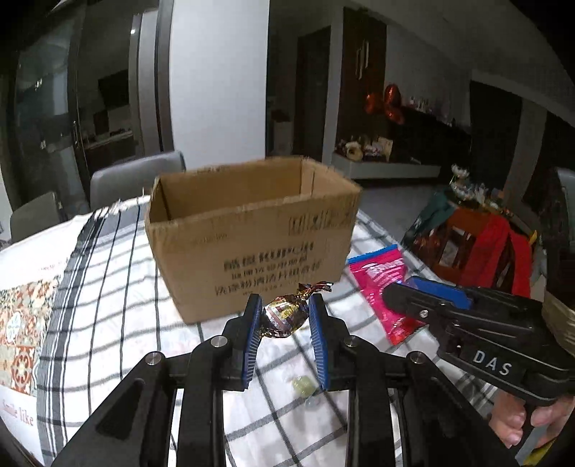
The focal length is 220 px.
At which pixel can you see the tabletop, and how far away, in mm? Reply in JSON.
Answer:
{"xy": [119, 305], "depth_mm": 264}

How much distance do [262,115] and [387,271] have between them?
1.401 m

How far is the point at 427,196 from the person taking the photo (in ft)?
8.473

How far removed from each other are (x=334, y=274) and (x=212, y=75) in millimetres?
1322

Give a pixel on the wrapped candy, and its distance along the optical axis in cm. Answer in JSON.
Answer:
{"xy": [282, 316], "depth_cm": 11.3}

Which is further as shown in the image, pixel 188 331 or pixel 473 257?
pixel 473 257

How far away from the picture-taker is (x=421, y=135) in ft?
8.085

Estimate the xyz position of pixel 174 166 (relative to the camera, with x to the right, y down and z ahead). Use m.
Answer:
(-0.354, -0.250, 0.619)

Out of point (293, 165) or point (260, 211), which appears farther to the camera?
point (293, 165)

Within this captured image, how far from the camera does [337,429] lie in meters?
0.161

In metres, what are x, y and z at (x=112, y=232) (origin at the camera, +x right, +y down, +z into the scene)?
(-0.422, -0.029, 0.421)

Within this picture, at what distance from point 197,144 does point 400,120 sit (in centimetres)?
223.8

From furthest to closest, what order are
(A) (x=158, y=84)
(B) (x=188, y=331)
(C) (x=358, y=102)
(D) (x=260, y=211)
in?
(C) (x=358, y=102), (A) (x=158, y=84), (B) (x=188, y=331), (D) (x=260, y=211)

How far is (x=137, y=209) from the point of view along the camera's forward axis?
50.9 cm

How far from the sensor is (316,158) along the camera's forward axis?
2.913 m

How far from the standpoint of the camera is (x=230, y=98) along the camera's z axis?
1.101 m

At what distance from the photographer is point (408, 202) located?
2334 millimetres

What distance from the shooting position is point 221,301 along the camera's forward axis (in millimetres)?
250

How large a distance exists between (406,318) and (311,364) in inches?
5.43
